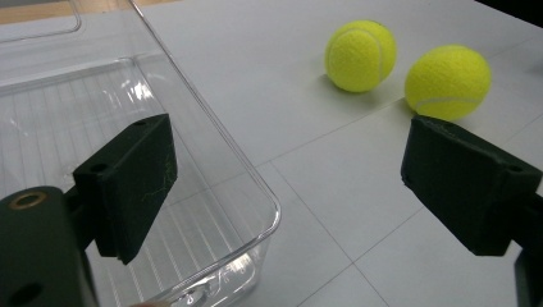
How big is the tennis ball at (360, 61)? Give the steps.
Actual span: about 6.2 cm
Endpoints: (360, 21), (360, 91)
Span in the image = 91 - 21 = 70 px
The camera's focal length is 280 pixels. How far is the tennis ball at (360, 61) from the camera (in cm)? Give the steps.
Distance from the camera = focal length * actual span / span in the image = 280 * 6.2 / 70 = 24.8 cm
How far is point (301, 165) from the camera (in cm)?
21.3
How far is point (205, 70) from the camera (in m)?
0.284
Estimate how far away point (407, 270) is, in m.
0.169
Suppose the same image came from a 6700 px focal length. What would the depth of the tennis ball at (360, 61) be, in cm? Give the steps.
Distance from the camera = focal length * actual span / span in the image = 6700 * 6.2 / 70 = 593.4 cm
